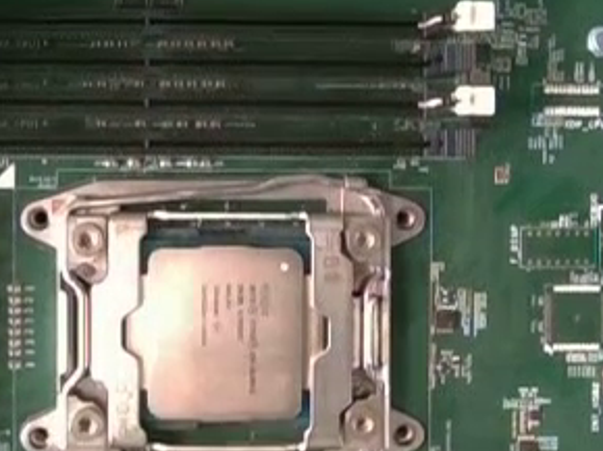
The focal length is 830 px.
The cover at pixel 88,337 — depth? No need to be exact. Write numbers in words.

twenty centimetres

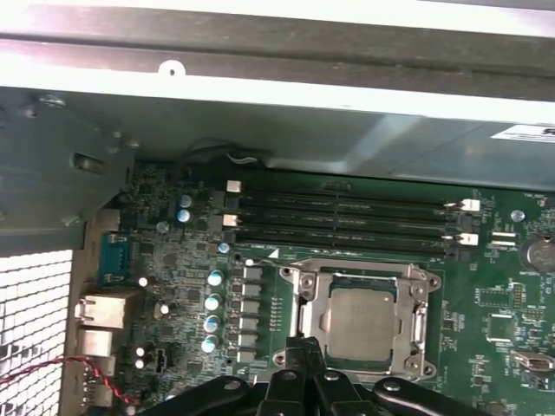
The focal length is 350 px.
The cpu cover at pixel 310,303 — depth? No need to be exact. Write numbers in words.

twenty-one centimetres

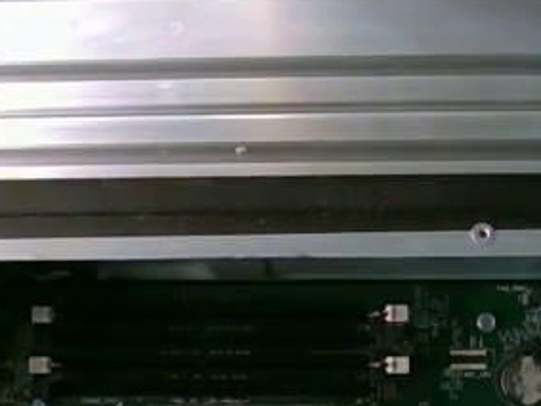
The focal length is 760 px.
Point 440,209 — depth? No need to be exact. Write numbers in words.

seventeen centimetres

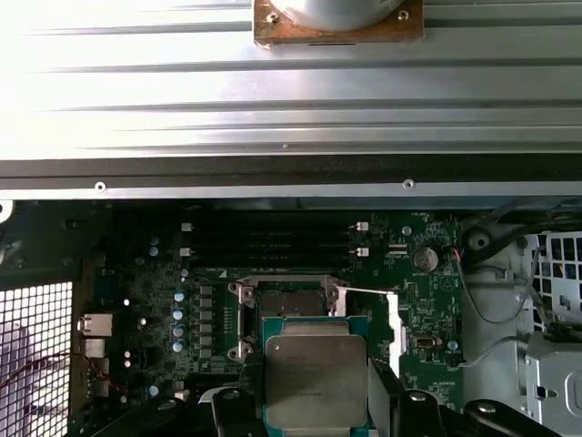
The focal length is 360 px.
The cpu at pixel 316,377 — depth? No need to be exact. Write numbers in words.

fifteen centimetres

